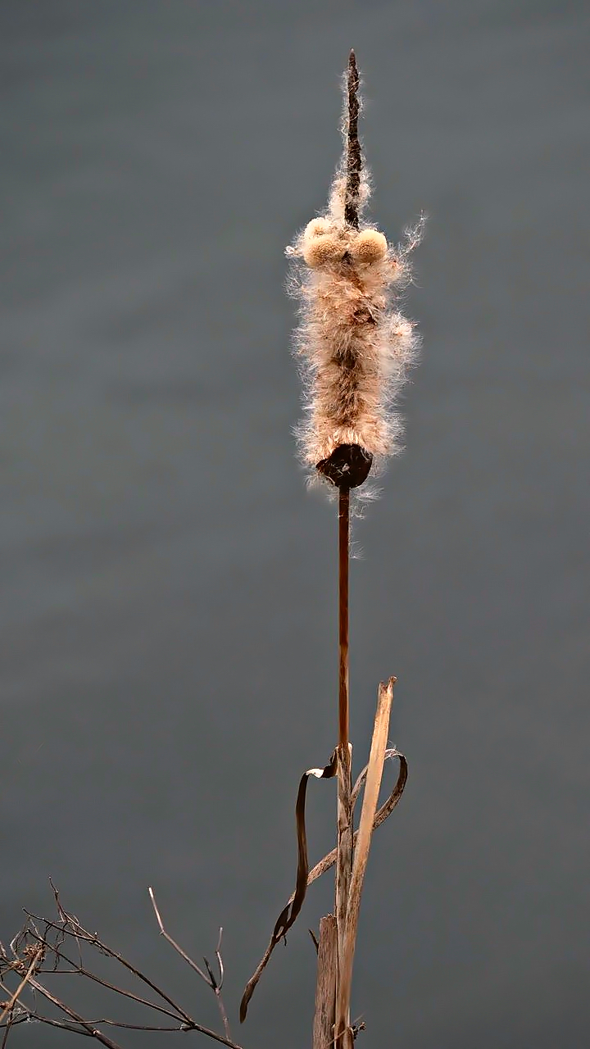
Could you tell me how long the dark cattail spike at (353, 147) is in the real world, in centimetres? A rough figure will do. 9 cm
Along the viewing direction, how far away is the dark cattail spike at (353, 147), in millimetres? 811 mm
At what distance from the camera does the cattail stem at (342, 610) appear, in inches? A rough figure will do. 33 in
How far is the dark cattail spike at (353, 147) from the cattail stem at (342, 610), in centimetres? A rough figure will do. 24 cm
